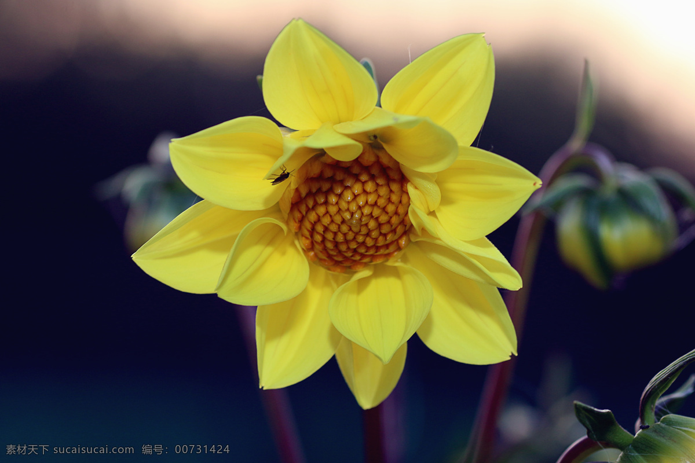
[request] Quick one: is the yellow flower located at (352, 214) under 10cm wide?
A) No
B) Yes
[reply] B) Yes
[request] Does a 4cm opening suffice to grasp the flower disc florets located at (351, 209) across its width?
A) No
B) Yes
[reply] B) Yes
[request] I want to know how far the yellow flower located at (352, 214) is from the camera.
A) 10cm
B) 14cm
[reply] A) 10cm
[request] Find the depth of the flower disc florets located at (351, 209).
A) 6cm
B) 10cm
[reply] B) 10cm
